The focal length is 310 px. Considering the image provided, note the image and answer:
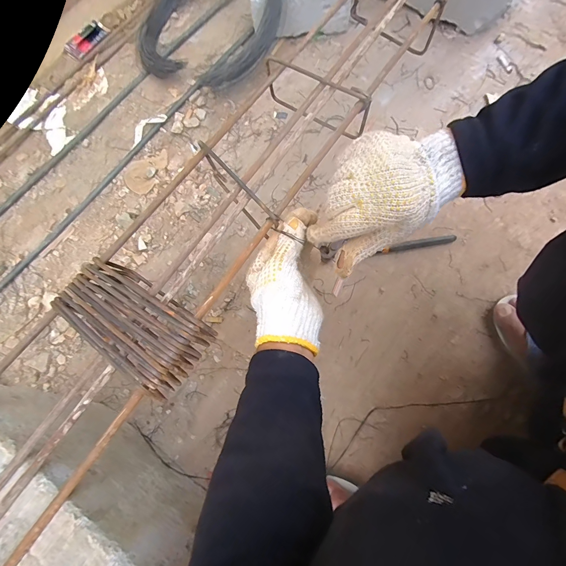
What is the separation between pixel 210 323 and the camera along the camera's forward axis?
0.505m

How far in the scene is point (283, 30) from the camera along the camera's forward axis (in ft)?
2.195

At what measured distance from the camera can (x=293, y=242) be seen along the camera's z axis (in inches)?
12.07

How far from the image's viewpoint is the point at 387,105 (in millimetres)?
613

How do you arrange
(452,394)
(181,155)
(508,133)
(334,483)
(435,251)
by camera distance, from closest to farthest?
(508,133) < (334,483) < (452,394) < (435,251) < (181,155)

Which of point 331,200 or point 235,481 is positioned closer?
point 235,481

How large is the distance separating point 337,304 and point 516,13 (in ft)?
2.372

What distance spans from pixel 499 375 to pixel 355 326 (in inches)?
8.68

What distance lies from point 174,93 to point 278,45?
0.243m

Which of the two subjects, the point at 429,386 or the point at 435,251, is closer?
the point at 429,386

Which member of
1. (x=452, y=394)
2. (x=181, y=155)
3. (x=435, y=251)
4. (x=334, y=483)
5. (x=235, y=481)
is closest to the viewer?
(x=235, y=481)

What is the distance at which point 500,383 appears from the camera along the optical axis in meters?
0.463

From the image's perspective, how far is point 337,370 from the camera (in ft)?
1.581

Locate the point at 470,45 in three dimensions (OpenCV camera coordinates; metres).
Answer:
(0.382, -0.484, 0.639)

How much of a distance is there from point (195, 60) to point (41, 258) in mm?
507

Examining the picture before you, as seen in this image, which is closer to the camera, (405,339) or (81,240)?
(405,339)

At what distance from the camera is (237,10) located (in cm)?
70.7

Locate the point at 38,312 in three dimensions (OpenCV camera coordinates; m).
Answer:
(-0.419, 0.051, 0.539)

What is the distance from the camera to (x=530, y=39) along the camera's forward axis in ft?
2.069

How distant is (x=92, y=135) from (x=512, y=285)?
815 millimetres

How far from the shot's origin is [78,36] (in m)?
0.692

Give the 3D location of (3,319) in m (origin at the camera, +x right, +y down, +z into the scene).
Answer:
(-0.477, 0.061, 0.536)

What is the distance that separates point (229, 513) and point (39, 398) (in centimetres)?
31.5
